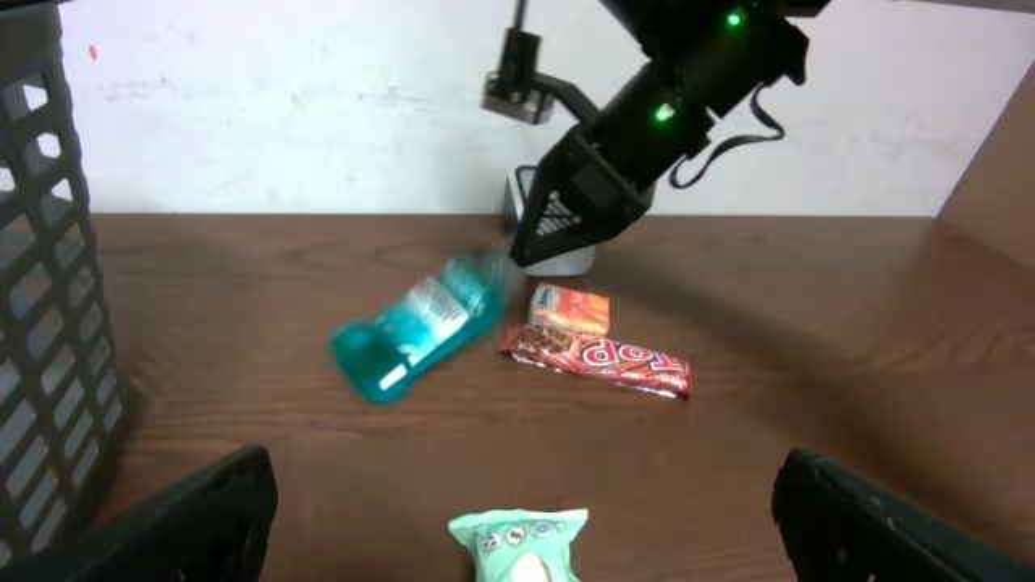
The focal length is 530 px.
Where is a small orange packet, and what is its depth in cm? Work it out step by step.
Position in the image: (570, 309)
Edge pixels: (531, 302), (609, 318)
Apparent size = √((609 − 531)² + (318 − 302)²) = 80 px
Real size ≈ 7.7 cm
Distance from the camera = focal length × real size / apparent size = 530 × 7.7 / 80 = 51.0 cm
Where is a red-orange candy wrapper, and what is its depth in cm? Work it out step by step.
Position in the image: (579, 354)
Edge pixels: (506, 336), (689, 380)
Apparent size = √((689 − 506)² + (380 − 336)²) = 188 px
Real size ≈ 16.8 cm
Distance from the camera = focal length × real size / apparent size = 530 × 16.8 / 188 = 47.4 cm
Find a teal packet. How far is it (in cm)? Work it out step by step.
Position in the image: (390, 346)
Edge pixels: (412, 287), (452, 352)
Apparent size = √((452 − 412)² + (352 − 287)²) = 76 px
Real size ≈ 6.2 cm
Distance from the camera = focal length × real size / apparent size = 530 × 6.2 / 76 = 43.2 cm
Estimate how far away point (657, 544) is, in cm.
34.4
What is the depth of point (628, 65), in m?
0.63
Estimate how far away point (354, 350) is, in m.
0.41
